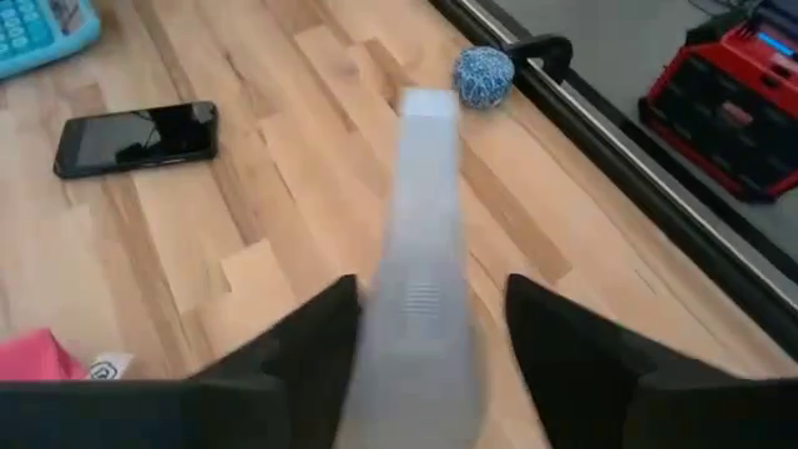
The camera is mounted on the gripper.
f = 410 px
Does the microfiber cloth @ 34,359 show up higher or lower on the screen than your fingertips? Lower
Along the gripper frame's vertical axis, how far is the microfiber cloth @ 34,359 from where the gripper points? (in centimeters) 13.5 down
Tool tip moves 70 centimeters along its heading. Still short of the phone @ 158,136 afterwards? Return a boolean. False
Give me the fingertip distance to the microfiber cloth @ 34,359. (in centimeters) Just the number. 33.3
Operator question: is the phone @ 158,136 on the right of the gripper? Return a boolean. False
